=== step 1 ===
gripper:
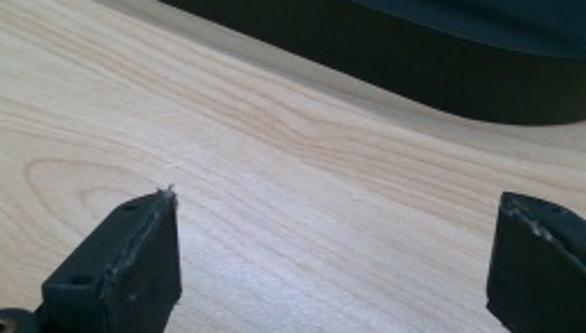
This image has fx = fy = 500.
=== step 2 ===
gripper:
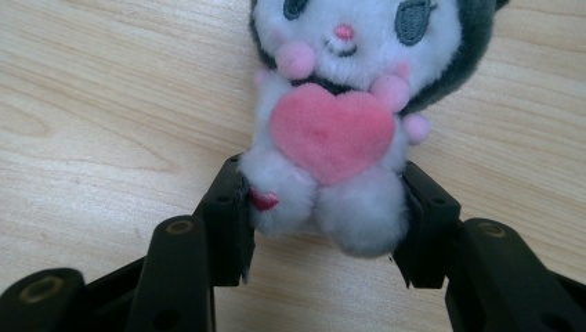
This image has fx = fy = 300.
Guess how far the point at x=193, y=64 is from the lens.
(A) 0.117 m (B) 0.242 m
A
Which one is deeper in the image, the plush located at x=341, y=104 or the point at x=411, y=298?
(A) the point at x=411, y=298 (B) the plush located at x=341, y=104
A
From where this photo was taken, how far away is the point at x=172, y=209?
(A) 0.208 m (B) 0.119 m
B
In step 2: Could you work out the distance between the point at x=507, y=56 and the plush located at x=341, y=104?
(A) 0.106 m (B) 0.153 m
A
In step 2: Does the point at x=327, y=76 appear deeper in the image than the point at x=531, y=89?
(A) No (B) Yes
A
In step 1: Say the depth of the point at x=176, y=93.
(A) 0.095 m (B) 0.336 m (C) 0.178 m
C
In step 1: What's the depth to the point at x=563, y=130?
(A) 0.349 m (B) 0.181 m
B
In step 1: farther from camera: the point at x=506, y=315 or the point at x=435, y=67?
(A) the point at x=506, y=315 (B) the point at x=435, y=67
B
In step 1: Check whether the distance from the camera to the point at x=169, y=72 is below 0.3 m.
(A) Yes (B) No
A
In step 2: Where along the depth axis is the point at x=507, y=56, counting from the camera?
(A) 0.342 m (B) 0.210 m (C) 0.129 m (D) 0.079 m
C
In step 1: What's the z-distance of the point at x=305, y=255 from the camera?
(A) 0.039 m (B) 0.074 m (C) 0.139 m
C
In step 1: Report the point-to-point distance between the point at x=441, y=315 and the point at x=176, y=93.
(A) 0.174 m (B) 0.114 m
B
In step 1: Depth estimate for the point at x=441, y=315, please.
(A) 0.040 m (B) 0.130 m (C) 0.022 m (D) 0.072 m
B
